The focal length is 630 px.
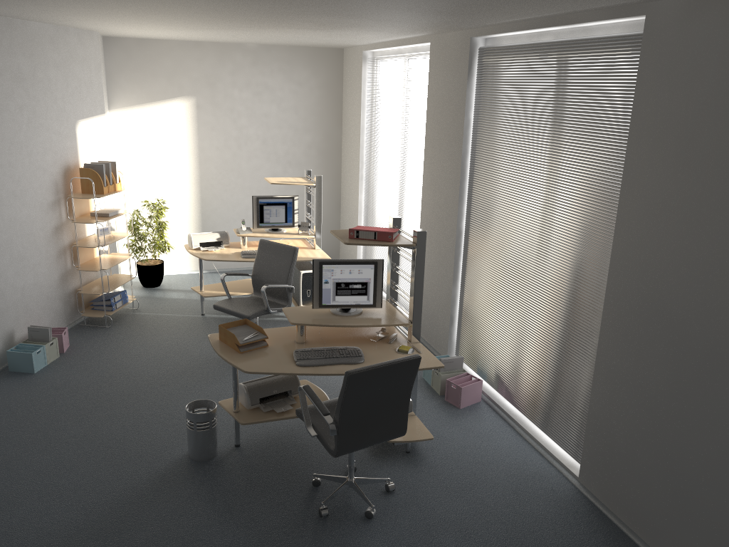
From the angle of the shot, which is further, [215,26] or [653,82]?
[215,26]

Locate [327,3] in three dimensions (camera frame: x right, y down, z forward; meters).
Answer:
(-0.23, -1.65, 3.86)

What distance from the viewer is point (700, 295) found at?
318cm

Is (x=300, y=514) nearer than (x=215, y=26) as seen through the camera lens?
Yes

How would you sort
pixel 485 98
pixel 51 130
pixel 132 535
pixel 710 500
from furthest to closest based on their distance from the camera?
pixel 51 130 → pixel 485 98 → pixel 132 535 → pixel 710 500

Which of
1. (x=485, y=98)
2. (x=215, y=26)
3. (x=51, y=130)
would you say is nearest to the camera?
(x=485, y=98)

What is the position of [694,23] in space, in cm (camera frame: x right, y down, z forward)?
(162, -123, 311)

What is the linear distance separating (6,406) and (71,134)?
2856mm

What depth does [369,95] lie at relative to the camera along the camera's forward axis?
7931 millimetres

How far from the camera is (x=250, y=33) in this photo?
641cm

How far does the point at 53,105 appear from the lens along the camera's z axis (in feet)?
20.1

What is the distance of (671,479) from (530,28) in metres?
3.03

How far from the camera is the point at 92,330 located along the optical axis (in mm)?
6551

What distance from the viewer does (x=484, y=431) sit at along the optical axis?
4848mm

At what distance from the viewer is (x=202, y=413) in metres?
4.26

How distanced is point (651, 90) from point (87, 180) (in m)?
5.30

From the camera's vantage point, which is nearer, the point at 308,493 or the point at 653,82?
the point at 653,82

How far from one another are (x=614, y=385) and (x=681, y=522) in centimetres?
81

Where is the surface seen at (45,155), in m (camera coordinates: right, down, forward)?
(-3.06, -1.13, 6.04)

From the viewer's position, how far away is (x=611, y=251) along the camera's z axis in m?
3.77

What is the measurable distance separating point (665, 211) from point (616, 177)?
511 mm

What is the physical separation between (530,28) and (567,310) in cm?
198

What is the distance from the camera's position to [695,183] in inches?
125
